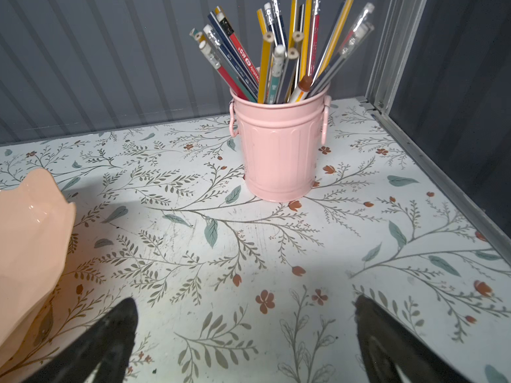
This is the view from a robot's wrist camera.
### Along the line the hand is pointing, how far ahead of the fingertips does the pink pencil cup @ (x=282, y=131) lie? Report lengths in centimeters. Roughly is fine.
Approx. 13 cm.

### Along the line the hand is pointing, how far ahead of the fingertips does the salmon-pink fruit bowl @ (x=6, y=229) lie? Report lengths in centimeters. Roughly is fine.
Approx. 14 cm.

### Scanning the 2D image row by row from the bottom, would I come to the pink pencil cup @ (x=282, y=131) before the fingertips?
No.

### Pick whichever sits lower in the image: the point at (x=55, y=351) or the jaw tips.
In the image, the point at (x=55, y=351) appears lower than the jaw tips.

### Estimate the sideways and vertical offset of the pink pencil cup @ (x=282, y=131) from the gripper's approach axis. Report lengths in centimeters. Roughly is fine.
The in-plane displacement from the gripper axis to the pink pencil cup @ (x=282, y=131) amounts to 3 cm to the right and 4 cm up.

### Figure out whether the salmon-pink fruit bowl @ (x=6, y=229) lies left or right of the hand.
My answer: left.

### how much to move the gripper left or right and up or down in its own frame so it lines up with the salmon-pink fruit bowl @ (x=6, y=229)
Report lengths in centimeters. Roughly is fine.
Go 26 cm to the left and 6 cm down.

